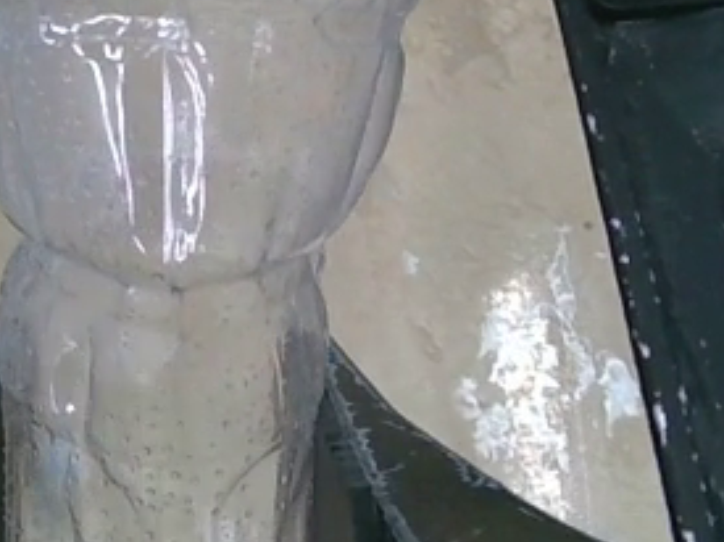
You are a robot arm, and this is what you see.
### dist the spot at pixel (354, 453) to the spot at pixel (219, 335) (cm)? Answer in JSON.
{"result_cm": 1.8}

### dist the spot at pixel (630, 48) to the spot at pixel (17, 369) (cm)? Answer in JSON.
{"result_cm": 35.3}

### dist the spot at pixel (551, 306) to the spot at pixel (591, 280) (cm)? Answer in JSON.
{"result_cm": 1.8}

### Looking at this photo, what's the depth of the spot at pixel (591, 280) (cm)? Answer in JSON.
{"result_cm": 37.8}

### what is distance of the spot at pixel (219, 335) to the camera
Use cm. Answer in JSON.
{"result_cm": 10.4}

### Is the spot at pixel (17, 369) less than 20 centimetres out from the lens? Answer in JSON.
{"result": true}

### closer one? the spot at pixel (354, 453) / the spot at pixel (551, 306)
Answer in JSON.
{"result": "spot at pixel (354, 453)"}

